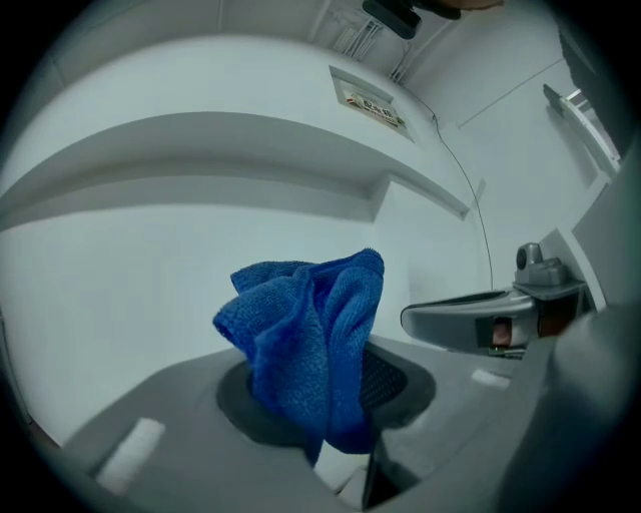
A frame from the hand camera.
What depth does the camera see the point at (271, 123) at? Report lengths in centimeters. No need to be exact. 29 centimeters
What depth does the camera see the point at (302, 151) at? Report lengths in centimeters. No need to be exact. 39 centimeters
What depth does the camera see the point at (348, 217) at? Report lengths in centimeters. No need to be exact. 50 centimeters
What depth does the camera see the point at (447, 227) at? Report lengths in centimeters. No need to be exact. 57 centimeters
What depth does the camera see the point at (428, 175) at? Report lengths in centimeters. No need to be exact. 48 centimeters
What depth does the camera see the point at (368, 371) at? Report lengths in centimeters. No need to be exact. 7 centimeters
